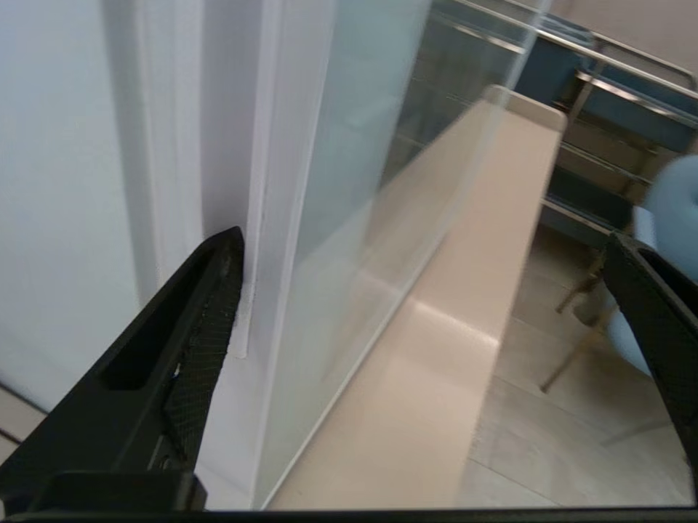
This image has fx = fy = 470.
- Which object, pixel (389, 403) or pixel (625, 402), has more distance to the camera?
- Pixel (625, 402).
- Identify whichever of pixel (555, 391) and pixel (511, 280) lies farther from the camera.
- Pixel (555, 391).
- Of pixel (523, 211) and pixel (478, 474), which sits deeper in the scene?
- Pixel (478, 474).
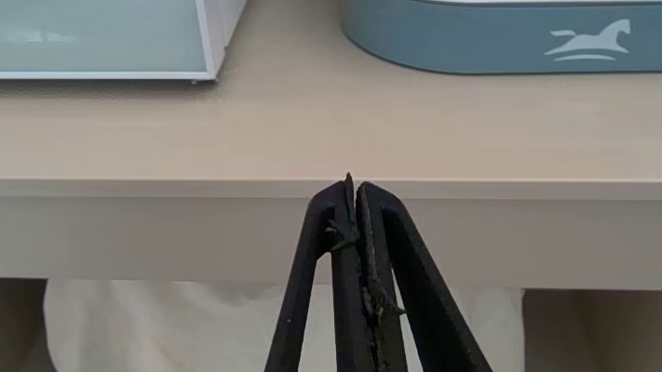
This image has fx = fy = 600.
- Identify whichever of pixel (192, 346) and pixel (21, 33) lies farther from the camera.
- Pixel (192, 346).
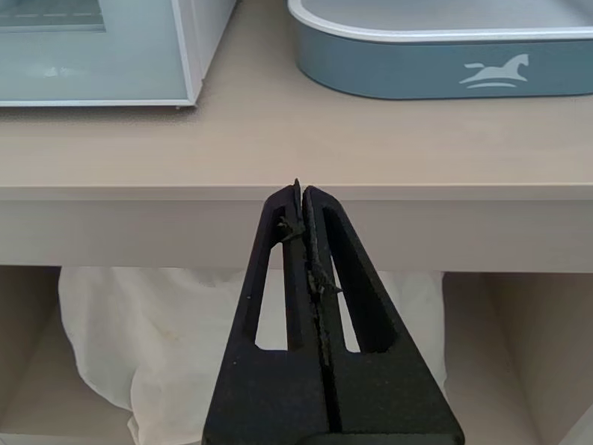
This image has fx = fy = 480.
- Identify whichever of pixel (315, 155) and pixel (478, 336) lies farther from the camera.
- Pixel (478, 336).
